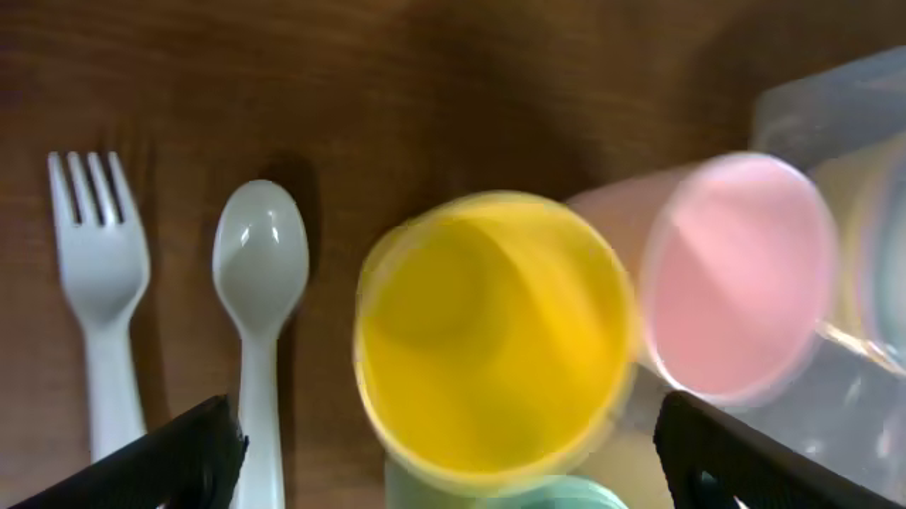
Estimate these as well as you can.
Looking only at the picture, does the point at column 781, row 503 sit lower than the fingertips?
Yep
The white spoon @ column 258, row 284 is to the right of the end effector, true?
Nope
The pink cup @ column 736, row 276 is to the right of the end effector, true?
Yep
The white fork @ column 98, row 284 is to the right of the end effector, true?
Nope
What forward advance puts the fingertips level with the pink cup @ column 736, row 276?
Around 7.3 centimetres
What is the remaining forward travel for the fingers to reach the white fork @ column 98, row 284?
Around 6.5 centimetres
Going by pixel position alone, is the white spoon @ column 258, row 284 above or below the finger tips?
Above
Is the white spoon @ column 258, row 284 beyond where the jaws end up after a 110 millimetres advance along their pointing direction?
Nope
